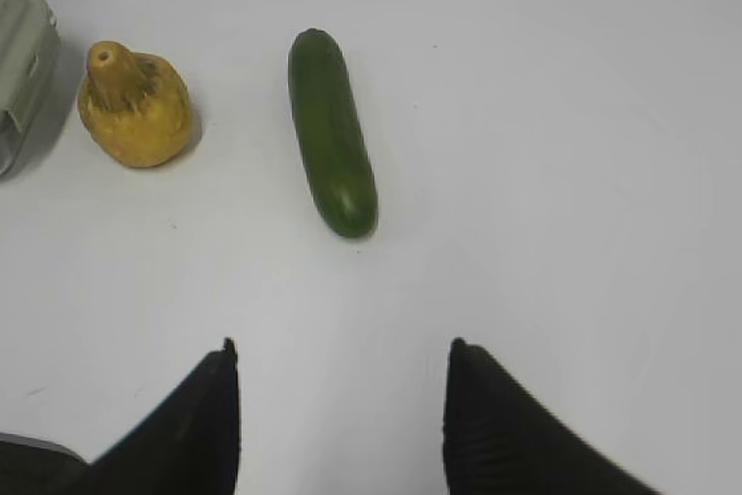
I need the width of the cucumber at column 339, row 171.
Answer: Best guess: 0.039 metres.
